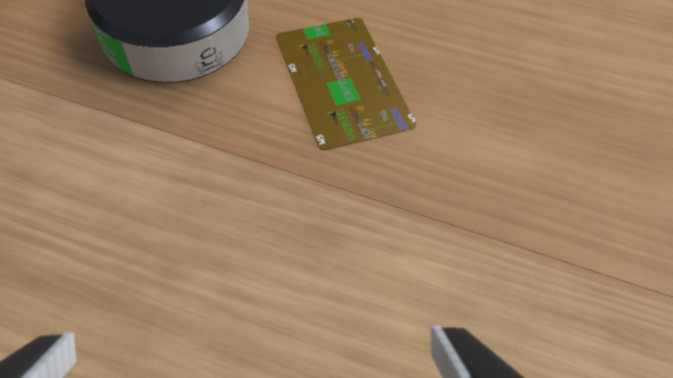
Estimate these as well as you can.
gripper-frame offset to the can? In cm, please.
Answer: The can is 5.7 centimeters left, 9.1 centimeters up and 17.7 centimeters forward.
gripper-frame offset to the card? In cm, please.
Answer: The card is 3.4 centimeters right, 5.4 centimeters up and 19.3 centimeters forward.
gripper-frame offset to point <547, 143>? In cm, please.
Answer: Point <547, 143> is 13.8 centimeters right, 2.3 centimeters up and 17.0 centimeters forward.
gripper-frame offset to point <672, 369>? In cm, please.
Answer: Point <672, 369> is 16.1 centimeters right, 6.2 centimeters down and 9.9 centimeters forward.
